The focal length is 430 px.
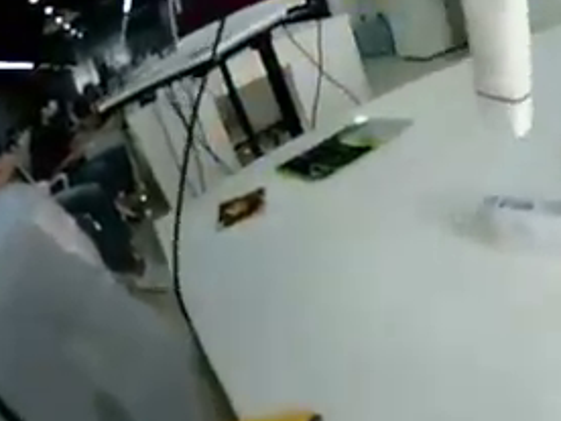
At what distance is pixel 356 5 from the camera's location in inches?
164.47

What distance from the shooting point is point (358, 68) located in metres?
2.187

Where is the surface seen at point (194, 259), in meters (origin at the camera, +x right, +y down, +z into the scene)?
(-0.094, 0.049, 0.447)

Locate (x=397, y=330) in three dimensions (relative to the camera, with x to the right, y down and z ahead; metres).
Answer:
(0.071, 0.076, 0.253)

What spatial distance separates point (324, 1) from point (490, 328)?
15.525 feet

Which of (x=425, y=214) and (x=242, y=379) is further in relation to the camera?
(x=425, y=214)

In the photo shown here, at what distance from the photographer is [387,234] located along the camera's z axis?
342mm

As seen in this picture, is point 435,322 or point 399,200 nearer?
point 435,322

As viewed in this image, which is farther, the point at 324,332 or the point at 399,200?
the point at 399,200

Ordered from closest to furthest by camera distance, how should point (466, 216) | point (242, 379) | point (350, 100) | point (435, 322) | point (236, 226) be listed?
point (435, 322)
point (242, 379)
point (466, 216)
point (236, 226)
point (350, 100)

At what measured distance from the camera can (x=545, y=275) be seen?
0.231 m

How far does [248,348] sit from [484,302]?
16.8 cm

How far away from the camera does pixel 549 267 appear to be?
23.5 centimetres

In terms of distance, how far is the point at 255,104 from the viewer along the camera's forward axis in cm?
227.3

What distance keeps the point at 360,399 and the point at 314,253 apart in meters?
0.158

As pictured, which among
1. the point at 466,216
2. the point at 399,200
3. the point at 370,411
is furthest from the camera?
the point at 399,200

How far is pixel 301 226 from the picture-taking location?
40.8 cm

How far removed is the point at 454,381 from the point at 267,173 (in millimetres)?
396

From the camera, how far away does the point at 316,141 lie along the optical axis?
1.954ft

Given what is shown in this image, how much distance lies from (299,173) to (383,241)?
0.202 meters

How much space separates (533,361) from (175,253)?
365mm

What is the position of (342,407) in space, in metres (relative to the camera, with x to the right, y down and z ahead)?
(0.029, 0.111, 0.223)

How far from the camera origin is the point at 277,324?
308mm
